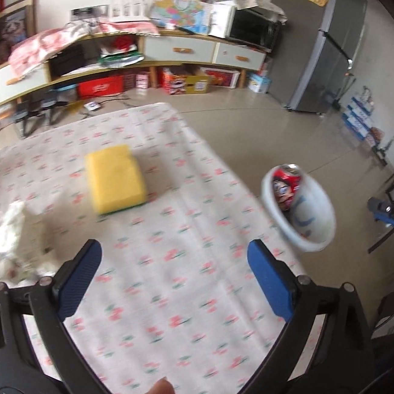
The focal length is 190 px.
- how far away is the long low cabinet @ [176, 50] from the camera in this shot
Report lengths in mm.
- 838 mm
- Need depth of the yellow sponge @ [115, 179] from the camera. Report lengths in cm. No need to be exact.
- 20 cm
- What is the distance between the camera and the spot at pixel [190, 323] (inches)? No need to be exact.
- 6 in
